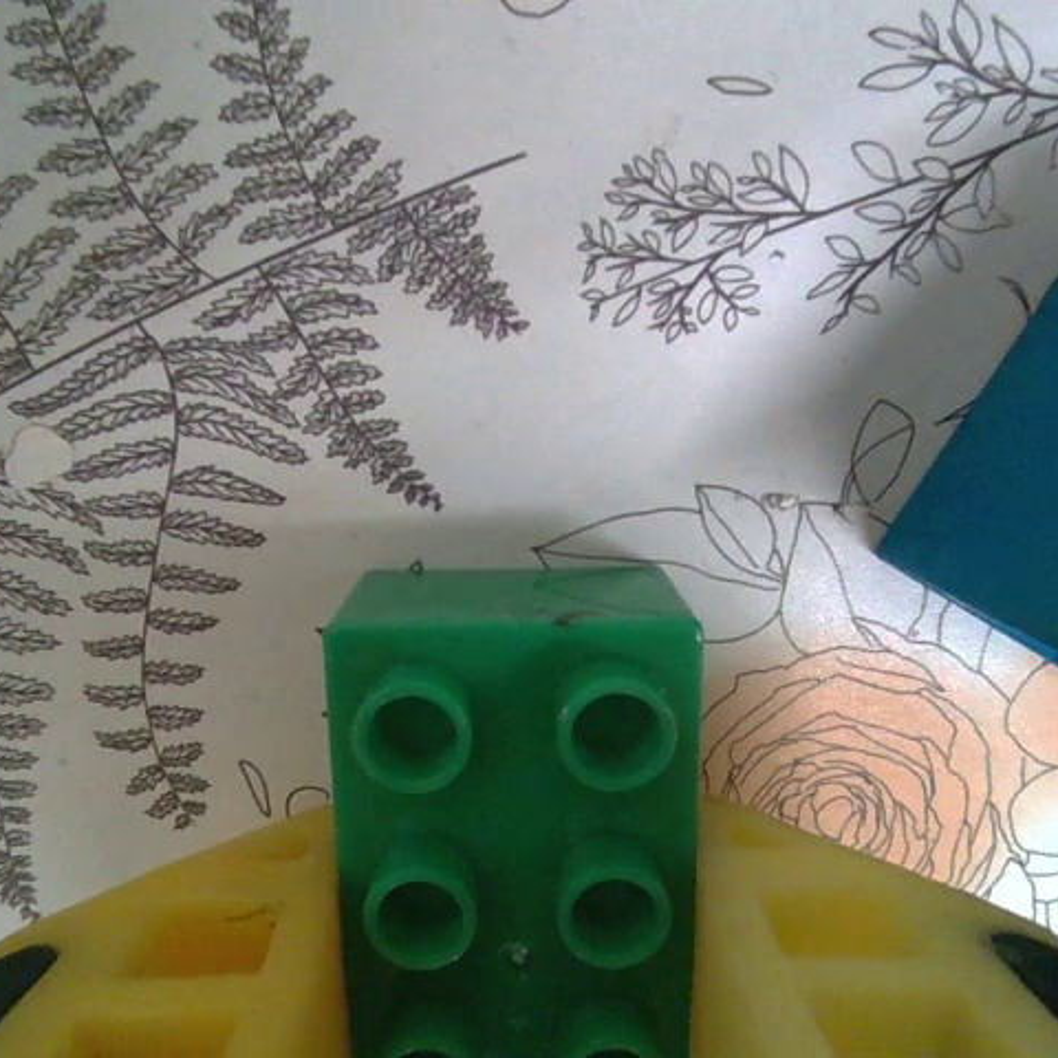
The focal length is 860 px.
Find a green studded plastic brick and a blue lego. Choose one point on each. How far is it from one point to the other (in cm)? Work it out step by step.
Green studded plastic brick: at (514, 710), depth ≈ 7.3 cm
Blue lego: at (1054, 519), depth ≈ 6.6 cm
Difference in the image plane ≈ 4.5 cm
Depth difference = 7.3 - 6.6 = 0.7 cm
Distance = √(difference in the image plane² + depth difference²) = √(4.5² + 0.7²) = 4.6 cm
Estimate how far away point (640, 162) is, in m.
0.082
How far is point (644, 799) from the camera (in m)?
0.074
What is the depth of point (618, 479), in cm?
8.7
